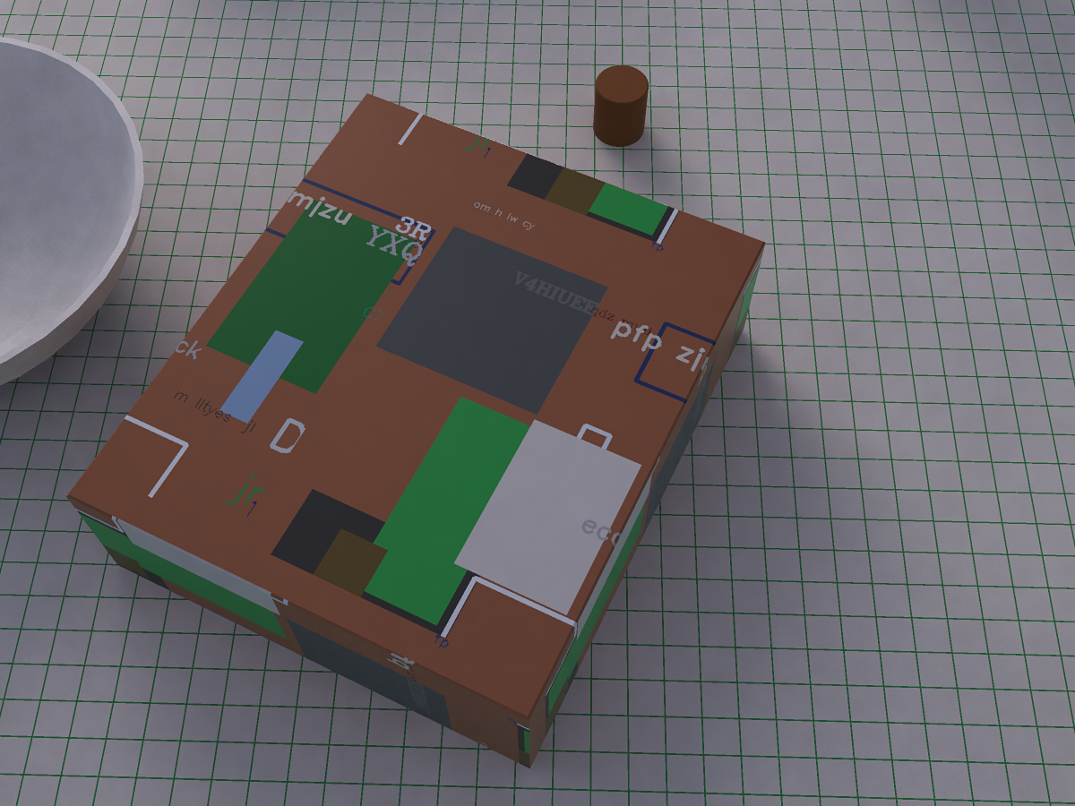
> In this picture, how far from the camera is the box at (429,419)? Round it.
About 43 centimeters
> Pixel (838,34) is how far from the camera? Round it.
About 60 centimeters
> Is pixel (208,427) or the cylinder at (620,106) the nearer one?
Pixel (208,427)
> As seen in the photo, which lies farther from the camera: pixel (53,159) or pixel (642,422)?
Pixel (53,159)
